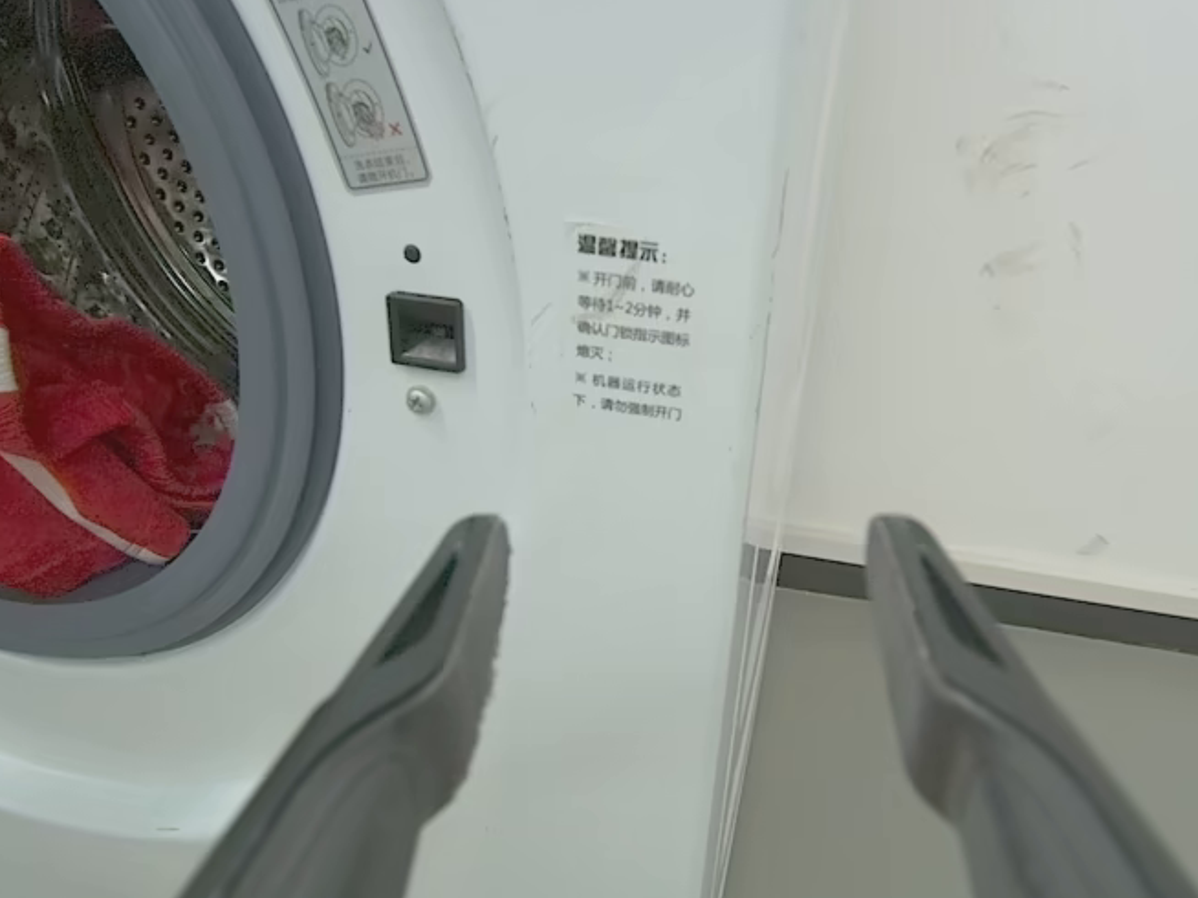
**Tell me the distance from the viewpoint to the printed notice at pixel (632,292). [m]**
0.221 metres

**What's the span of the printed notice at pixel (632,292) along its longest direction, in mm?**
49 millimetres

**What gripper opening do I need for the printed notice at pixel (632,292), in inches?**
1.2 inches

